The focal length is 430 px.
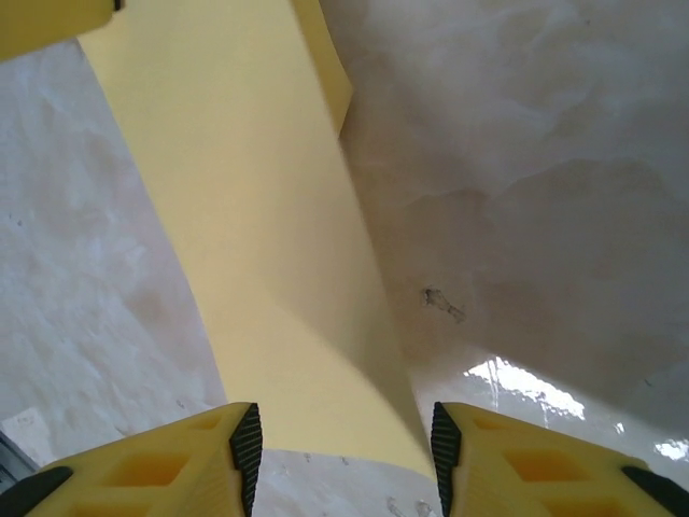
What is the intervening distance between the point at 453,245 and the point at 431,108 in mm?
35

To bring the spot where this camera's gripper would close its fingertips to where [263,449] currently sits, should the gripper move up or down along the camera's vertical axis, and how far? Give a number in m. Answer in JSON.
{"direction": "down", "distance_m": 0.038}

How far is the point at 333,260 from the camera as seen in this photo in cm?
13.0

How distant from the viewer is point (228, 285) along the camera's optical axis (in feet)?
0.512

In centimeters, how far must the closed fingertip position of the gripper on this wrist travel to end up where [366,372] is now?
4.0

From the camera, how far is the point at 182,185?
0.512 ft

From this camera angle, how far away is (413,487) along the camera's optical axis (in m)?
0.134

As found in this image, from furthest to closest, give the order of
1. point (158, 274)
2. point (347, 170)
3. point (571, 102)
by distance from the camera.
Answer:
point (158, 274)
point (347, 170)
point (571, 102)

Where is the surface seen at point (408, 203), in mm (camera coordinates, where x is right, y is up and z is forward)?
(17, 16, 114)

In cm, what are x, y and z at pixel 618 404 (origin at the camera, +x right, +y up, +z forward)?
(6.5, -3.3, 9.9)

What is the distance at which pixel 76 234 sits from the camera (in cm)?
20.1

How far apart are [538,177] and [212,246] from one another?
0.111m

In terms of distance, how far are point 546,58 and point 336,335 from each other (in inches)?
3.68

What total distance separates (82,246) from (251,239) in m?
0.109

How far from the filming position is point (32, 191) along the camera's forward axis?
0.699 feet

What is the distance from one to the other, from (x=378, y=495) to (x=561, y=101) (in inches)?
5.10

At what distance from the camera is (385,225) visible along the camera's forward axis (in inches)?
4.69

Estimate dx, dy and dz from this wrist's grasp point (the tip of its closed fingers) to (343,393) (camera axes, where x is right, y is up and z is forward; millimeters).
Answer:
(-1, -8, 46)

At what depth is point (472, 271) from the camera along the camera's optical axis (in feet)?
0.360

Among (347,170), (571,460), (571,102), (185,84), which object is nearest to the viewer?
(571,460)

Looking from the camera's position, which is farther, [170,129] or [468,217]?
[170,129]

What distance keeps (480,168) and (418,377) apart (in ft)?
0.202

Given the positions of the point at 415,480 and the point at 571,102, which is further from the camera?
the point at 415,480

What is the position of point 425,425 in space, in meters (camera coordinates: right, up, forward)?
(0.024, -0.049, 0.127)

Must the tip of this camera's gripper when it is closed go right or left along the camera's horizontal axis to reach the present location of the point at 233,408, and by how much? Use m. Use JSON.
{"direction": "left", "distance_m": 0.023}

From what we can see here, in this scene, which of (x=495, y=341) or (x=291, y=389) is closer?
(x=495, y=341)

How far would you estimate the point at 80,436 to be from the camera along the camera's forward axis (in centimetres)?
24.8
